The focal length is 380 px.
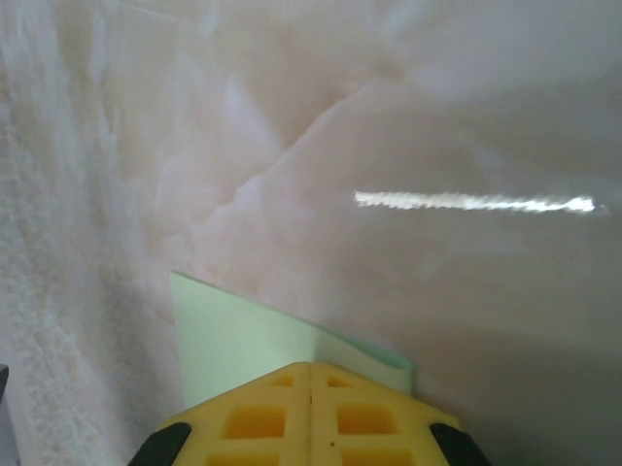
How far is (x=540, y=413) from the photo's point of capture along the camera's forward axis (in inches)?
2.38

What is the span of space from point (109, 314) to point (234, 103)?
13.4cm

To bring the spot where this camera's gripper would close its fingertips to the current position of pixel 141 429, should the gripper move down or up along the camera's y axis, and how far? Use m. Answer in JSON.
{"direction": "down", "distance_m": 0.056}

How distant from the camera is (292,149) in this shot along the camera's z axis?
3.35 inches

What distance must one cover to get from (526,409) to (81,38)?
181mm

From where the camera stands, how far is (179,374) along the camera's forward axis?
0.14 meters

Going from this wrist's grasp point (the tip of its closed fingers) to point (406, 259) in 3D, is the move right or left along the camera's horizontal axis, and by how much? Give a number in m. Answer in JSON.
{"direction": "right", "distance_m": 0.017}

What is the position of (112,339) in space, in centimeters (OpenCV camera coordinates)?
(-9.6, 4.9, 18.3)

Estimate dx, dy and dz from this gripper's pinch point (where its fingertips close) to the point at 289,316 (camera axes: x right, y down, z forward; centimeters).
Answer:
(-0.6, -1.5, 0.2)

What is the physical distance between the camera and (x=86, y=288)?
195 mm

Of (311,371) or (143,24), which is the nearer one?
(311,371)

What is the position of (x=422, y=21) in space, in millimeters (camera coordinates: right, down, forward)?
(18, -35, 62)

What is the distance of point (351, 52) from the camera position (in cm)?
7.1

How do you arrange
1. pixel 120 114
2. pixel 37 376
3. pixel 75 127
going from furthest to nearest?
pixel 37 376 > pixel 75 127 > pixel 120 114

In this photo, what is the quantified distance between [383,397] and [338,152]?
0.05 metres

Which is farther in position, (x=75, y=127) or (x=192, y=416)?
(x=75, y=127)

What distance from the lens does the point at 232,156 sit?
0.324 ft

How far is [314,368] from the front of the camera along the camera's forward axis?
0.09m

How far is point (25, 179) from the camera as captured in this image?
0.767ft

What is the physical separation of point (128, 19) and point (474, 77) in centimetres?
11.3

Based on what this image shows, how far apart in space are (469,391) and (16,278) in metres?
0.36

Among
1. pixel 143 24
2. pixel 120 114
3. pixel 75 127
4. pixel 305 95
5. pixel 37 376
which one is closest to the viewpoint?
pixel 305 95

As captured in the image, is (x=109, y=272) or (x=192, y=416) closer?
(x=192, y=416)

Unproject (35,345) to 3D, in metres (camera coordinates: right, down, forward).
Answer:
(-0.224, 0.088, 0.307)

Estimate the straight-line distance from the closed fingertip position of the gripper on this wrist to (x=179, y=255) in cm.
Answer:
6.2

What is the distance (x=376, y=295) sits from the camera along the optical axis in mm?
77

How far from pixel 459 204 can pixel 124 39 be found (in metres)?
0.12
